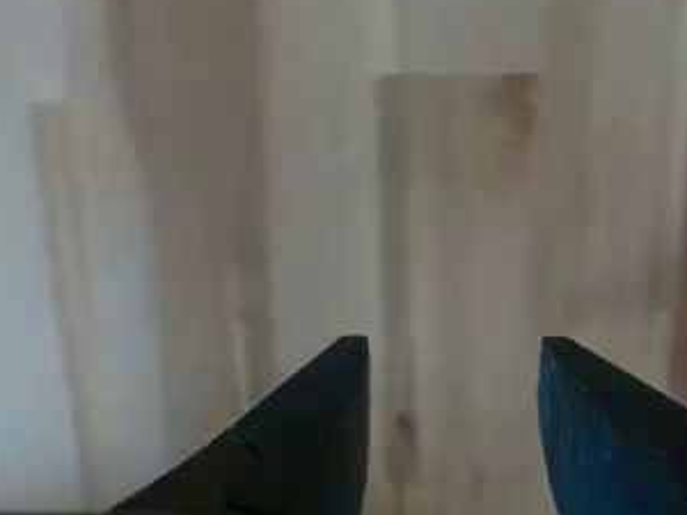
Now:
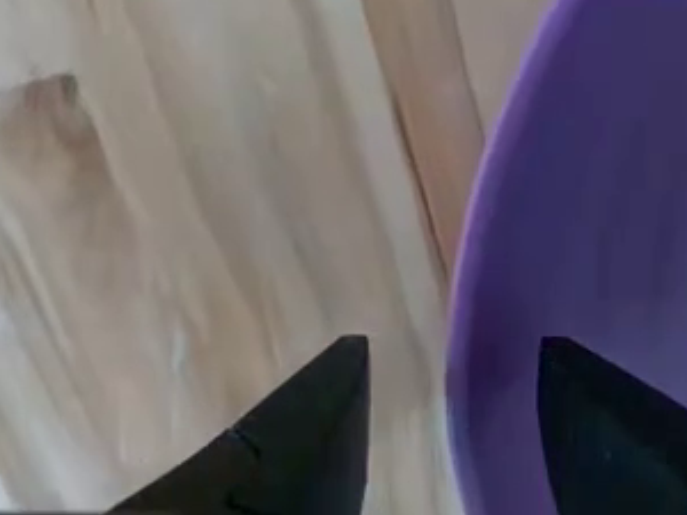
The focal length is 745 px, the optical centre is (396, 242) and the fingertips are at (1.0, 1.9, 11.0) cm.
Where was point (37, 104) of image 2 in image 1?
[509, 86]
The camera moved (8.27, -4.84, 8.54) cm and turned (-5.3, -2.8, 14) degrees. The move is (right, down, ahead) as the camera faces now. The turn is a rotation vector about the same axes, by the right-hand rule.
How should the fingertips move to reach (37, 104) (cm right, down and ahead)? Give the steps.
In image 1: (509, 86)
Lens distortion: small
Without the rotation = (509, 86) rotated by (5.3, 2.8, -14) degrees = (498, -17)
Shift in x = 498 - 37 = 461 px
Pixels from centre = 498 - 396 = 102 px
Depth = (focal length × move right - pixels from centre × move ahead) / shift = (745 × 8.27 - 102 × 8.54) / 461 = (6161.15 - 871.08) / 461 = 5290.07 / 461 = 11.5 cm
Right of the camera = (x - centre x) × depth / focal length = (37 - 396) × 11.5 / 745 = -5.5 cm
Down from the camera = (y - centre y) × depth / focal length = (104 - 242) × 11.5 / 745 = -2.1 cm
Offset = (right, down, depth) - fingertips = (-5.5, -2.1, 11.5) - (1.0, 1.9, 11.0) = (-6.5, -4.0, 0.5) cm
Between the fingers? no
